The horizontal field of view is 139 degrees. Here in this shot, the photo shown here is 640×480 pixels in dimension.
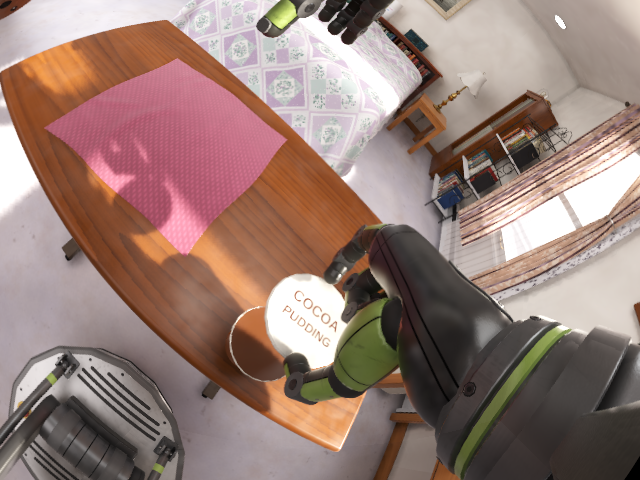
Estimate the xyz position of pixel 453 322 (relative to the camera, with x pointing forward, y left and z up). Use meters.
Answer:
(0.070, -0.040, -0.025)

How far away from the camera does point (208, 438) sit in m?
0.694

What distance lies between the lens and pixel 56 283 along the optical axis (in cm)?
57.9

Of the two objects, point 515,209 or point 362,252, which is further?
point 515,209

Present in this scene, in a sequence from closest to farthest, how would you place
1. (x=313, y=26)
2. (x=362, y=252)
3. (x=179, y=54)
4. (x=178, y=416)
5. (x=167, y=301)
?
1. (x=362, y=252)
2. (x=167, y=301)
3. (x=179, y=54)
4. (x=178, y=416)
5. (x=313, y=26)

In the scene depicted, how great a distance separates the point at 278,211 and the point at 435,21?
3.469 metres

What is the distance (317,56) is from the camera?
3.515 ft

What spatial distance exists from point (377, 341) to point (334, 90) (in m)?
1.289

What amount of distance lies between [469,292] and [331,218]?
32.8 cm

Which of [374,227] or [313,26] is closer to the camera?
[374,227]

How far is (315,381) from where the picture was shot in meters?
0.124

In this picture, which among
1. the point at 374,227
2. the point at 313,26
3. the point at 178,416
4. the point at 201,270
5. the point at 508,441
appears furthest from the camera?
the point at 313,26

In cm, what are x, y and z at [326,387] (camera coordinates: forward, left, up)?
(11.8, -0.3, -7.4)

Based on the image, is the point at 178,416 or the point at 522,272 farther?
the point at 522,272

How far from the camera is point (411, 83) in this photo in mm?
2085

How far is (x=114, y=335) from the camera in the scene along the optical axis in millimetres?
662

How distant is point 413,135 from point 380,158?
1.354m

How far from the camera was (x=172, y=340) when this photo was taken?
20.7cm

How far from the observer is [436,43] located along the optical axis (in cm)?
235.6

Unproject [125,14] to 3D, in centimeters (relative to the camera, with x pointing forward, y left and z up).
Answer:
(113.1, 156.3, 181.2)

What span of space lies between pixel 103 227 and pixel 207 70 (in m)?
0.336

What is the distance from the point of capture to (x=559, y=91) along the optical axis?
190.0 cm

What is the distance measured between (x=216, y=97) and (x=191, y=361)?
14.83 inches
